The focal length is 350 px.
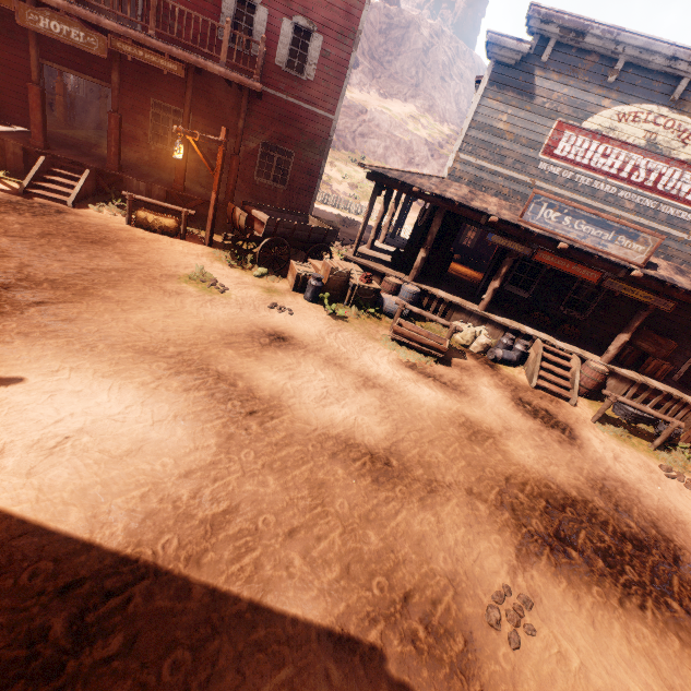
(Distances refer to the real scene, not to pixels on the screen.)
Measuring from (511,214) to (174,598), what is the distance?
455 inches

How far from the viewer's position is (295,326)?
8317 mm

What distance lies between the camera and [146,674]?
2588 mm

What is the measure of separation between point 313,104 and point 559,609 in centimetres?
1645

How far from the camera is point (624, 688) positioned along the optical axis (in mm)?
3640

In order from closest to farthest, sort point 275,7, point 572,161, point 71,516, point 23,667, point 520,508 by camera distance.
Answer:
point 23,667 < point 71,516 < point 520,508 < point 572,161 < point 275,7

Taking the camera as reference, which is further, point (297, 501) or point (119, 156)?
point (119, 156)

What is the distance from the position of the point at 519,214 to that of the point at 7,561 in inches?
496

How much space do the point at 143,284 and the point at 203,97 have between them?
966cm

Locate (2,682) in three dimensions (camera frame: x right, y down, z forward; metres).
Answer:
(-2.31, 2.28, 2.35)

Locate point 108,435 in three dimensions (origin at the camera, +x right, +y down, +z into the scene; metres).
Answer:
(-2.85, 1.08, 4.21)

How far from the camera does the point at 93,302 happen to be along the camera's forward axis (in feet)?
21.2

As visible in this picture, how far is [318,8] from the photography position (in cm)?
1245

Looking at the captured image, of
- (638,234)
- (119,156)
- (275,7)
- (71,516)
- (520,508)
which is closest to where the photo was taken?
(71,516)

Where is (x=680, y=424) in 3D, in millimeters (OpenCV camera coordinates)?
(8293, 1947, 8614)

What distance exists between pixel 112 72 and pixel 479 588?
15.1m

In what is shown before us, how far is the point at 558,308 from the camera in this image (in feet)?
40.2

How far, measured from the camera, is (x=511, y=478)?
19.8 feet

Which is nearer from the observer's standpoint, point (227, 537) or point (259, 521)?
point (227, 537)

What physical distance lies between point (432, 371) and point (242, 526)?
6041mm

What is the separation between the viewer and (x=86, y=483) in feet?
12.0

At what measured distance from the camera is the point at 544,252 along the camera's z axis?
1011 cm

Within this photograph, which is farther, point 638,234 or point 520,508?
point 638,234
